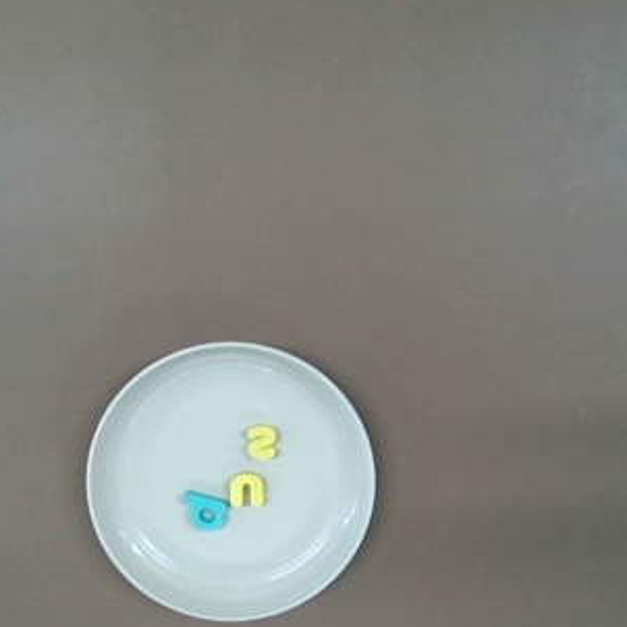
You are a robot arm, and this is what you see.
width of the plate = 20.0 cm
